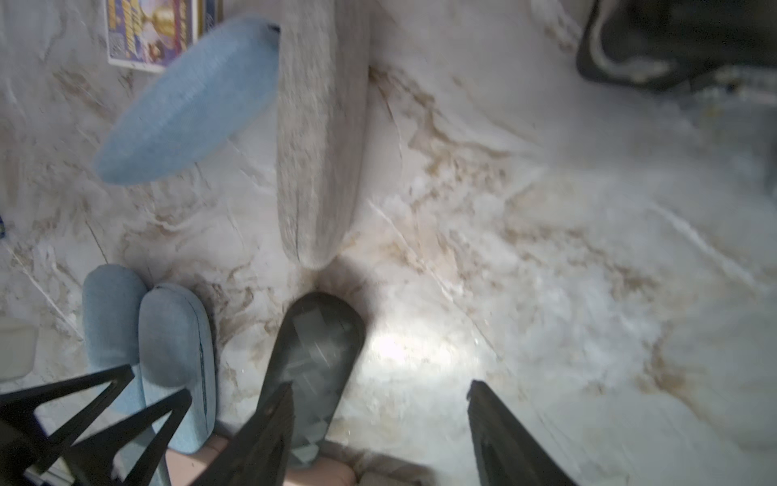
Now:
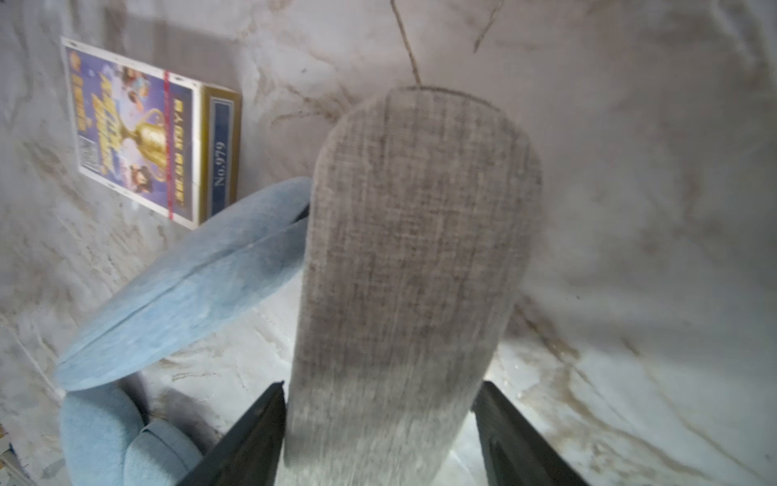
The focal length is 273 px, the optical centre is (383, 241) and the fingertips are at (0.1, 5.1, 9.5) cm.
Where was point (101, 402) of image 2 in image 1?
[118, 274]
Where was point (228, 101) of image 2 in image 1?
out of view
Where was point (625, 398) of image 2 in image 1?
[462, 118]
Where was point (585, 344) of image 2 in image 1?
[435, 90]
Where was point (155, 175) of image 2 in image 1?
[166, 44]
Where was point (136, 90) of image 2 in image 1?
out of view
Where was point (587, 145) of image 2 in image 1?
out of view
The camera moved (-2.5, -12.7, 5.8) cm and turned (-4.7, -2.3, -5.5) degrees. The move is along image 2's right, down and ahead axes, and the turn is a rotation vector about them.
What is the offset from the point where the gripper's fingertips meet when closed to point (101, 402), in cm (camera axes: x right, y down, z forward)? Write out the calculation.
Same point in image 1: (118, 274)
Lens distortion: small
With the camera's turn undone = (118, 274) rotated by (4.7, 2.3, 5.5) degrees = (138, 227)
Disparity in y = 227 - 402 = -175 px
Pixels from centre = 227 - 241 = -14 px
Depth = (focal length * move down - pixels from centre * move ahead) / disparity = (273 * (-12.7) - (-14) * 5.8) / (-175) = (-3467.1 - (-81.2)) / (-175) = -3385.9 / (-175) = 19.3 cm
Right of the camera ~ -19.9 cm
Down from the camera ~ 10.6 cm
From the fingertips = (right, down, depth) - fingertips = (-19.9, 10.6, 19.3) - (0.1, 5.1, 9.5) = (-20.0, 5.5, 9.8) cm
If I closed now, would that point be between the fingertips? no
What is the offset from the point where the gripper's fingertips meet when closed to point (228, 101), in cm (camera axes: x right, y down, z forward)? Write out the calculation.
Same point in image 1: out of view, so can't triangulate
Depth ~ 11.4 cm
Right of the camera ~ -6.5 cm
Down from the camera ~ -5.5 cm
From the fingertips = (right, down, depth) - fingertips = (-6.5, -5.5, 11.4) - (0.1, 5.1, 9.5) = (-6.6, -10.6, 1.9) cm
If I closed now, would that point be between the fingertips? no
